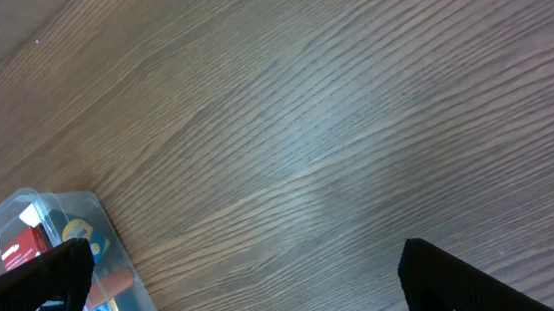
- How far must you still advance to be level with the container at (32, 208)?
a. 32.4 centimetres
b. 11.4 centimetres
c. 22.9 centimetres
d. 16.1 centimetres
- c. 22.9 centimetres
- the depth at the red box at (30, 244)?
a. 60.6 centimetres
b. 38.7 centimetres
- b. 38.7 centimetres
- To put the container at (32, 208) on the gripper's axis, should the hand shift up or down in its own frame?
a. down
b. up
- a. down
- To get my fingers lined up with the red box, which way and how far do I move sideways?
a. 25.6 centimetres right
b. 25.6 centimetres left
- b. 25.6 centimetres left
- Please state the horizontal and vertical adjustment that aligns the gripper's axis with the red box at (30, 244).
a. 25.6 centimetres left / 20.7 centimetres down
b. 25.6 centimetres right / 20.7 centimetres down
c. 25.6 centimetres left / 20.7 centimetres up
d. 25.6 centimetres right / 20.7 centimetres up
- a. 25.6 centimetres left / 20.7 centimetres down
